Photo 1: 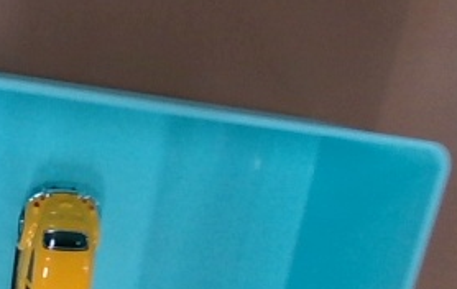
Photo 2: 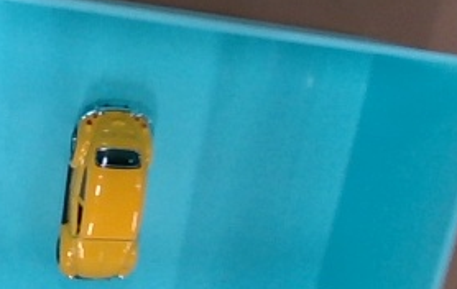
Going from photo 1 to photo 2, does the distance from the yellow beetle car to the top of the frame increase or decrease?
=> decrease
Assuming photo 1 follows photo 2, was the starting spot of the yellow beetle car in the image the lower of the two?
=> no
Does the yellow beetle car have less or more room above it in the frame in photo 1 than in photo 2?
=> more
